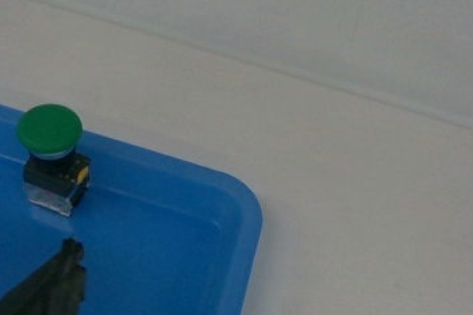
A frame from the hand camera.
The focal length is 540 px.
How far forward of the tool tip is the green button near 50,133, along the tool axis? Report lengths in inches. Return JSON.
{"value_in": 7.9}

Tell me the sideways offset of the green button near 50,133 relative to the end effector. Report lengths in inches. Return JSON. Count right as positive.
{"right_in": -4.7}

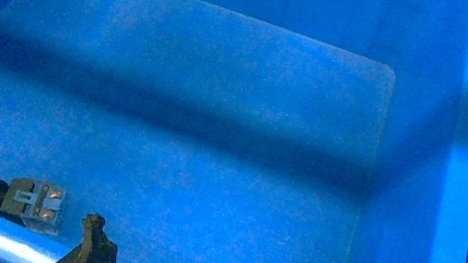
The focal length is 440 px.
How far forward of the tool tip is the blue box near 464,42, along the tool axis? Report lengths in inches. Return JSON.
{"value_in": 7.3}

Tell me the sideways offset of the yellow button near 2,195 relative to the end effector. Report lengths in inches. Return JSON. Positive means right.
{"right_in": -7.6}

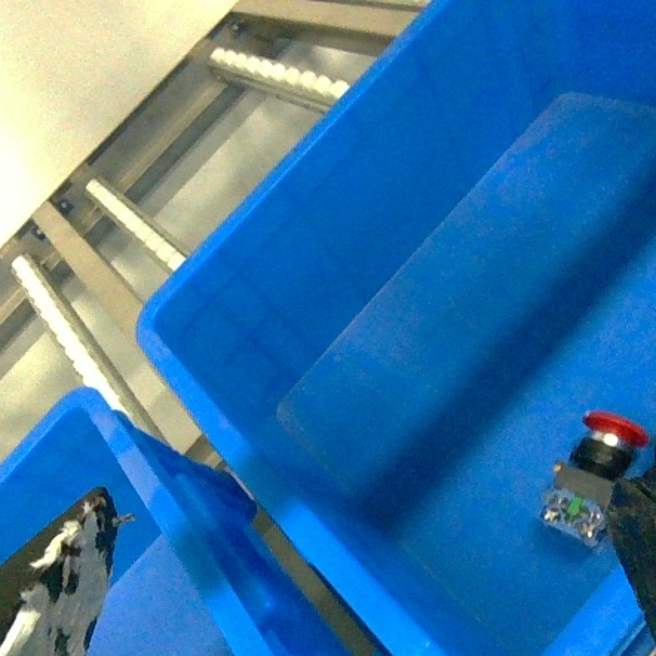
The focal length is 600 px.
How far forward of the tool tip is the red button near 595,471, along the tool axis? Report lengths in inches. Return JSON.
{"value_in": 7.5}

Tell me the sideways offset of the red button near 595,471 relative to the end effector. Report lengths in inches. Return JSON. Count right as positive.
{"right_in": 6.1}

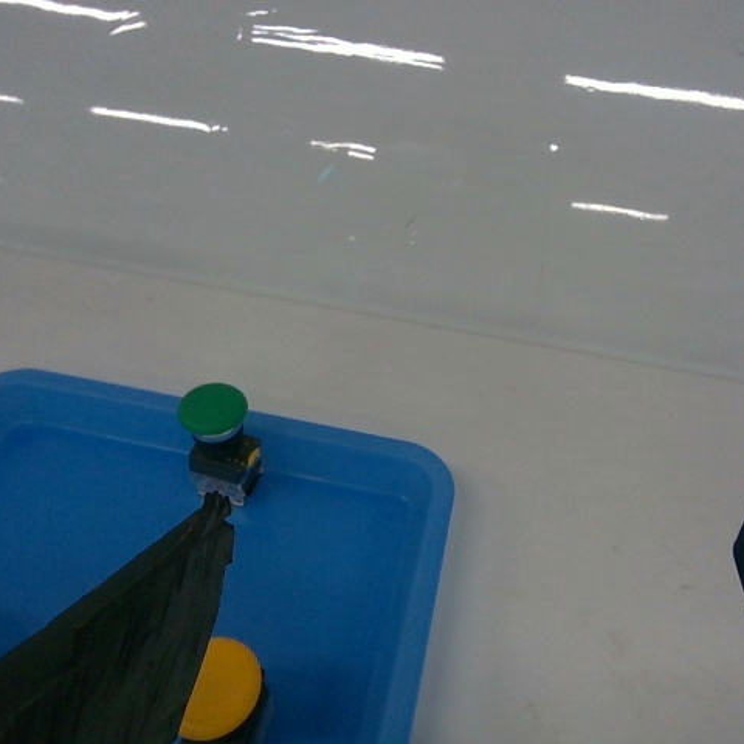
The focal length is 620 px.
How far forward of the tool tip is the green button near 216,436, along the tool axis? Report lengths in inches. Return JSON.
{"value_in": 7.8}

Tell me the sideways offset of the green button near 216,436 relative to the end effector. Report lengths in inches. Return JSON. Use signs: + is right.
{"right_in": -5.0}

